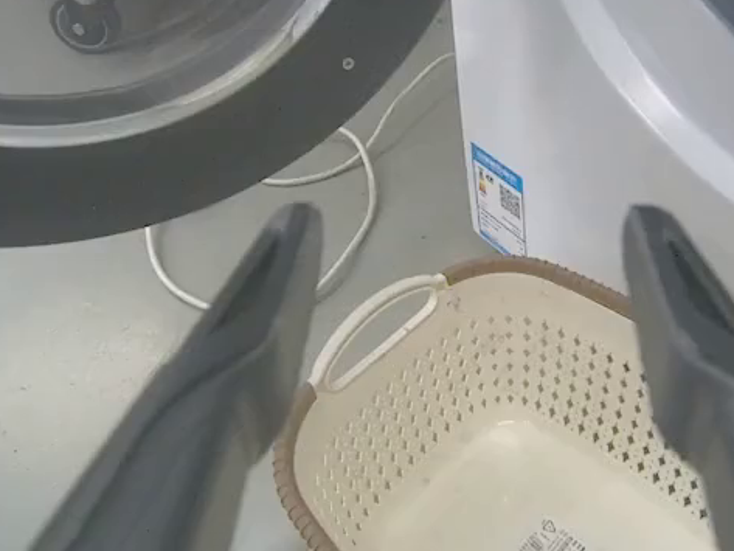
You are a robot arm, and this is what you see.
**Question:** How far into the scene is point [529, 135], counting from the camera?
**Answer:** Looking through the camera, point [529, 135] is about 55.1 centimetres away.

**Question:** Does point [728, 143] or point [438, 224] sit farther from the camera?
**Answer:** Measured from the camera, the farther of point [728, 143] and point [438, 224] is point [438, 224].

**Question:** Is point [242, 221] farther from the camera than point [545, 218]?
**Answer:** Yes.

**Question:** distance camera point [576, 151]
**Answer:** Relative to the camera, point [576, 151] sits at a depth of 51.2 centimetres.

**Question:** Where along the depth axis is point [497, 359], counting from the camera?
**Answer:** Measured from the camera, point [497, 359] is 57.0 centimetres away.

